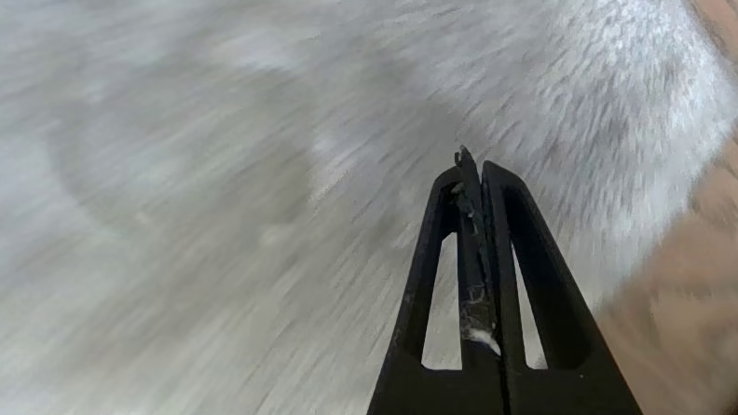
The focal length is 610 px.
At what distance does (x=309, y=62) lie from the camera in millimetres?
178

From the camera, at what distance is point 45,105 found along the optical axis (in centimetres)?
16.5

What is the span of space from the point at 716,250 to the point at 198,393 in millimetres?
255

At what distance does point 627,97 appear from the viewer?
21.9 cm

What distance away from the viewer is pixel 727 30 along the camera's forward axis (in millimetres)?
236

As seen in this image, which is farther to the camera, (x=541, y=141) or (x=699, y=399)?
(x=699, y=399)

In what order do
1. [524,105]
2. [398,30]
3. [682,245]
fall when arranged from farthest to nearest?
1. [682,245]
2. [524,105]
3. [398,30]

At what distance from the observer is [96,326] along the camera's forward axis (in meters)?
0.20

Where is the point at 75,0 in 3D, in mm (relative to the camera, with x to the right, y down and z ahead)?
(-72, -51, 157)

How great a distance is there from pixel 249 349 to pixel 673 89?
0.19 m

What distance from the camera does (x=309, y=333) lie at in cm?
22.5

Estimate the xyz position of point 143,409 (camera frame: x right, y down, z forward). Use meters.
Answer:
(-0.078, 0.070, 0.217)

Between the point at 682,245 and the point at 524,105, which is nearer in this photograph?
the point at 524,105

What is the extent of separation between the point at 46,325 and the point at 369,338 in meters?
0.11

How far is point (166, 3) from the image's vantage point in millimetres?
163

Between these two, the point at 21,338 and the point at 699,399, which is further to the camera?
the point at 699,399

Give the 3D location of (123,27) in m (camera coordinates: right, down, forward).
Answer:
(-0.063, -0.046, 0.162)

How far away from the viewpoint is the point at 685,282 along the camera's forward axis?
0.974 feet

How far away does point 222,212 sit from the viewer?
0.19 metres

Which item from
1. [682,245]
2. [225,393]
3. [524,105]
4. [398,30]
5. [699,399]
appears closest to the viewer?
[398,30]

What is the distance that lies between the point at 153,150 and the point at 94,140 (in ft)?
0.05

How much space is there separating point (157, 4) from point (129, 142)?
0.127 feet
